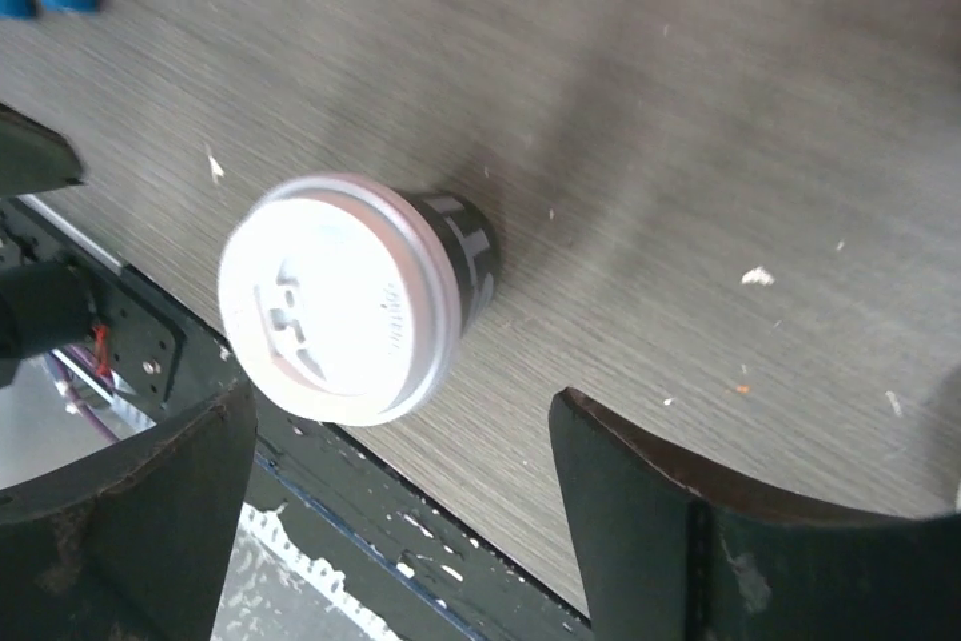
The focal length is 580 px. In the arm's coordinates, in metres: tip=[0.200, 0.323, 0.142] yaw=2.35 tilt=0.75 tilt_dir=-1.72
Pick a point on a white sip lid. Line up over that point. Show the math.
White sip lid: at (339, 294)
Going straight down, the gripper lands at: (548, 293)
Gap right in the picture: about -0.040 m
Gap up in the picture: about 0.017 m
Picture right, in the arm's axes = (cos(yaw), sin(yaw)) = (cos(2.35), sin(2.35)) = (-0.703, 0.711)
Picture up, in the arm's axes = (-sin(yaw), cos(yaw)) = (-0.711, -0.703)
Move = gap right * picture right + gap up * picture up = -0.040 * (-0.703, 0.711) + 0.017 * (-0.711, -0.703) = (0.016, -0.040) m
Goal = tip + move = (0.200, 0.323) + (0.016, -0.040) = (0.216, 0.283) m
Distance to move = sqrt(0.016^2 + (-0.040)^2) = 0.043 m
Lined up to begin with (within 0.02 m)? 0.043 >= 0.02, so no
